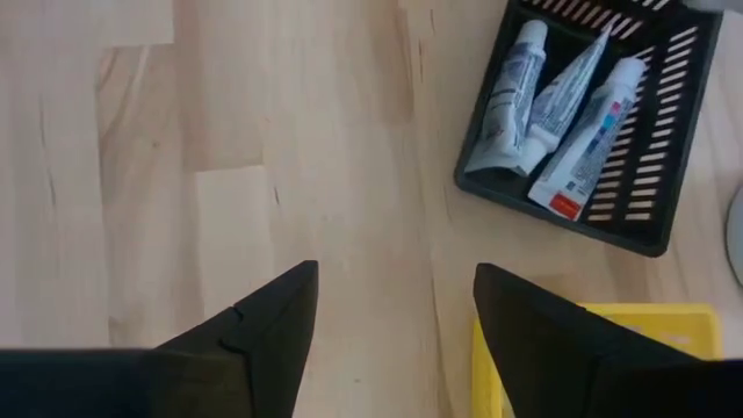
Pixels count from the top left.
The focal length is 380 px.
- What left-right shift would put the TCP in line with the black bin at pixel (x=650, y=174) in cm? Roughly is fine.
- right by 14 cm
